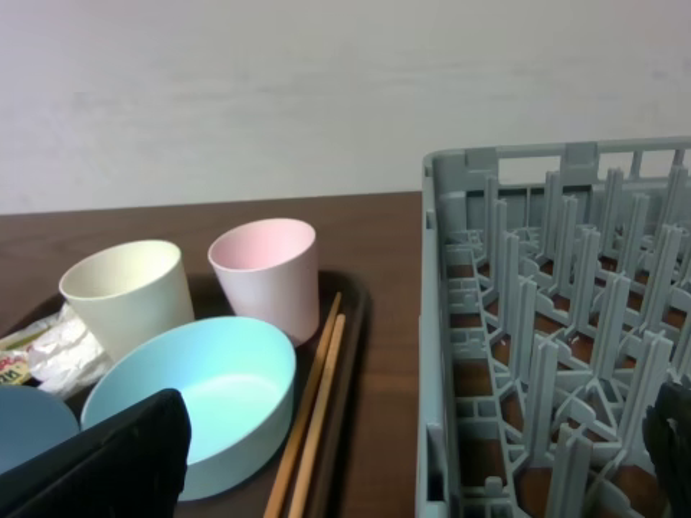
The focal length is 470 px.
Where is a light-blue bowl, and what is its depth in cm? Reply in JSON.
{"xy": [223, 359], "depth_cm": 33.5}
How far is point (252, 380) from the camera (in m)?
0.330
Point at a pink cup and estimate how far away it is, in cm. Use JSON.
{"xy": [262, 253], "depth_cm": 37.6}
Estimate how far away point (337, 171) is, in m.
0.618
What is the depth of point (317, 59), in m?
0.550
